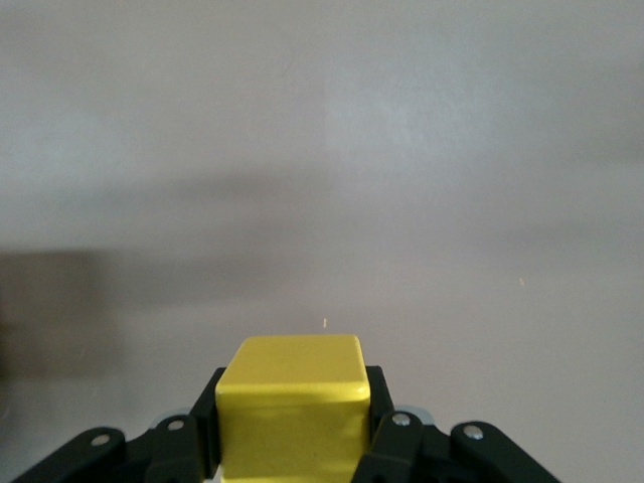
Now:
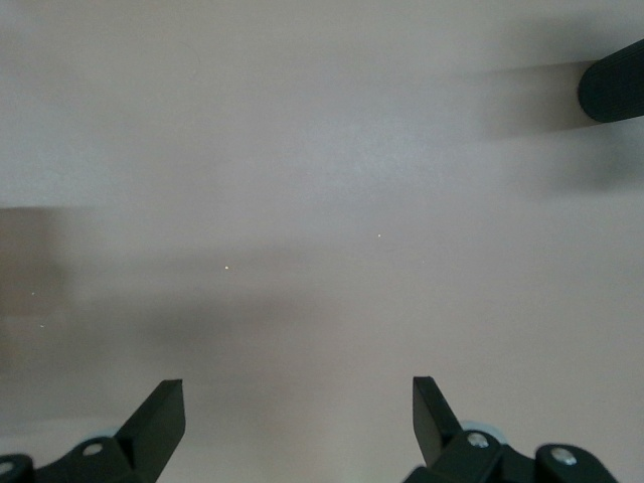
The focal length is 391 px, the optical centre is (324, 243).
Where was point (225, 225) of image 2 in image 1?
[326, 269]
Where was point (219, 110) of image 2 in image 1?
[320, 118]
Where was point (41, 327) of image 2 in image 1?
[96, 391]
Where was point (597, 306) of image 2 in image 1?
out of view
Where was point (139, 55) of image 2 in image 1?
[209, 42]
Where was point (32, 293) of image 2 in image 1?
[82, 352]
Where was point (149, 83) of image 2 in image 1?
[224, 81]
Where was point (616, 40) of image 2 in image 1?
out of view
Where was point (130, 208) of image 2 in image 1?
[201, 249]
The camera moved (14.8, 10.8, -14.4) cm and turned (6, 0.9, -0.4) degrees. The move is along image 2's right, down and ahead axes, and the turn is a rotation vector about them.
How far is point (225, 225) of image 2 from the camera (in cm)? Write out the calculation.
In image 1: (326, 269)
Lens distortion: small
With the camera's turn undone = (326, 269) rotated by (-6, -0.9, 0.4) degrees = (320, 311)
Shift in x = 320 - 225 = 95 px
Pixels from centre = 320 - 324 = -4 px
Depth = (focal length × move right - pixels from centre × move ahead) / shift = (391 × 14.8 - (-4) × (-14.4)) / 95 = (5786.8 - 57.6) / 95 = 5729.2 / 95 = 60.3 cm
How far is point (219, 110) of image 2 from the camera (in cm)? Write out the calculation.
In image 1: (320, 118)
Lens distortion: small
With the camera's turn undone = (320, 118) rotated by (-6, -0.9, 0.4) degrees = (315, 162)
Shift in x = 315 - 219 = 96 px
Pixels from centre = 315 - 324 = -9 px
Depth = (focal length × move right - pixels from centre × move ahead) / shift = (391 × 14.8 - (-9) × (-14.4)) / 96 = (5786.8 - 129.6) / 96 = 5657.2 / 96 = 58.9 cm
